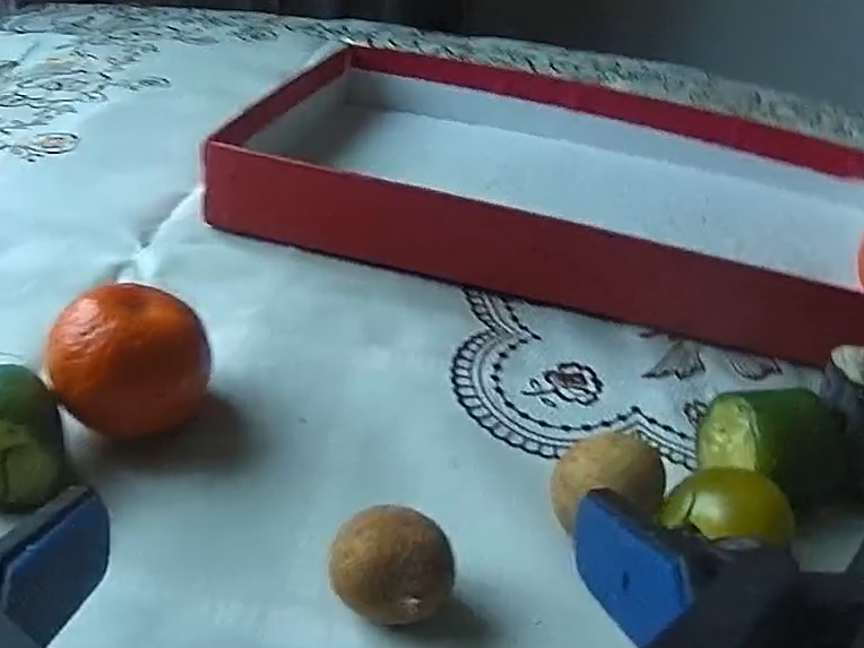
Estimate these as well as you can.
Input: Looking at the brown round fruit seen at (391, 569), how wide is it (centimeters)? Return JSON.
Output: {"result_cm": 2.6}
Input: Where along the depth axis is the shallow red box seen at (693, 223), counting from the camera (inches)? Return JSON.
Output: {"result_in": 14.5}
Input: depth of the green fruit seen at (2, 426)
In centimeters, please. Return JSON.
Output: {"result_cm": 18.5}
